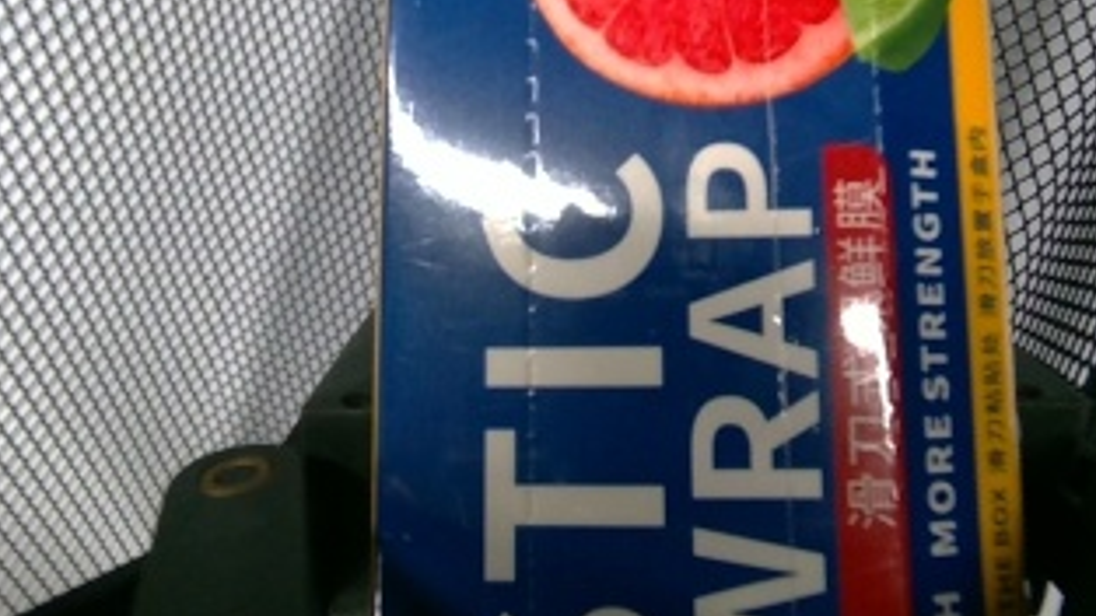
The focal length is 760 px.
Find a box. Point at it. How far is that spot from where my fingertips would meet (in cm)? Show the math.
Where the fingertips would meet: at (654, 317), depth ≈ 11.2 cm
Box: at (677, 309), depth ≈ 7.0 cm
Forward = object depth − fingertip depth = 7.0 − 11.2 = -4.2 cm
Right of the fingertips ≈ -0.1 cm
Down from the fingertips ≈ -0.3 cm
Distance = √(forward² + right² + down²) = √((-4.2)² + (-0.1)² + (-0.3)²) = 4.2 cm
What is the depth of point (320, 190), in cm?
19.4
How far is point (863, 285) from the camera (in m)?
0.07
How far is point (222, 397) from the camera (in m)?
0.21
